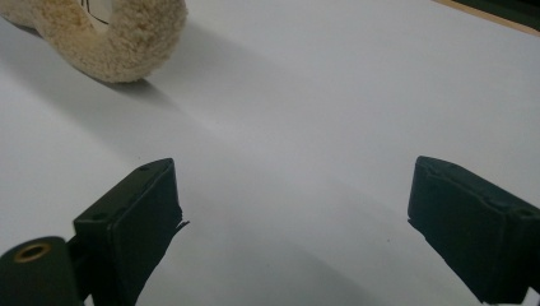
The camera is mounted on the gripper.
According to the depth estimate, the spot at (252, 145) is 6.4 inches from the camera.
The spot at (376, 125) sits 7.5 inches from the camera.
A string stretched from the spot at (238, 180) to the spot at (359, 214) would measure 2.6 inches.
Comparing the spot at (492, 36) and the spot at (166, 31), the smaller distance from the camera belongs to the spot at (166, 31).
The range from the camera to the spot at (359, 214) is 5.7 inches.
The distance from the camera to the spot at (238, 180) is 5.8 inches.
